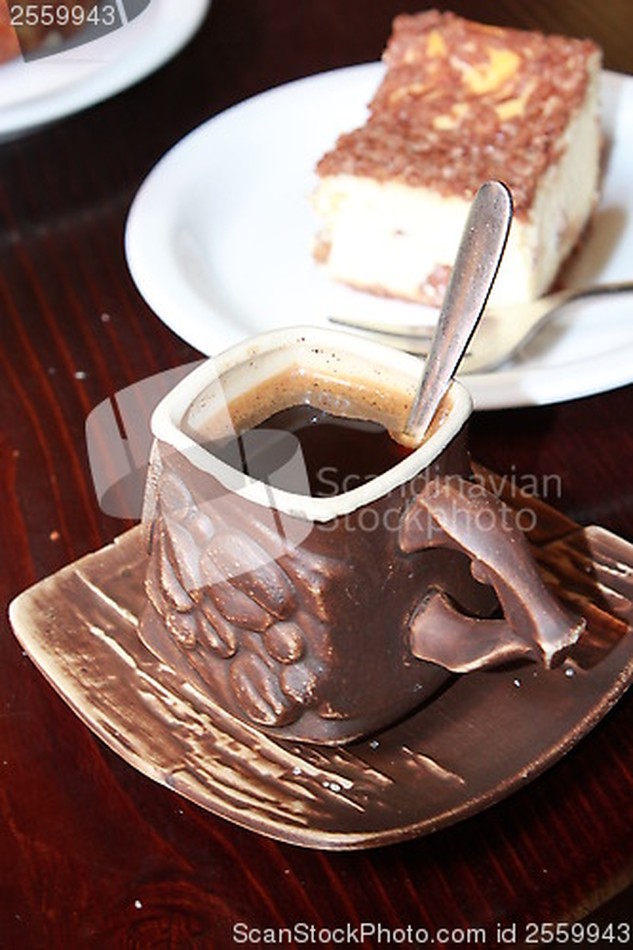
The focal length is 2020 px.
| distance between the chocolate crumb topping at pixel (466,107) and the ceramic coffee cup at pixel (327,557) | 25cm. |
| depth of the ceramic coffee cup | 41cm. |
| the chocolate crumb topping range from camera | 62cm. |
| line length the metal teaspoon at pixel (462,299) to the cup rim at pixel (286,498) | 6cm. |
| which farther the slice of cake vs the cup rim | The slice of cake. |
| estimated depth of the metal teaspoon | 43cm. |
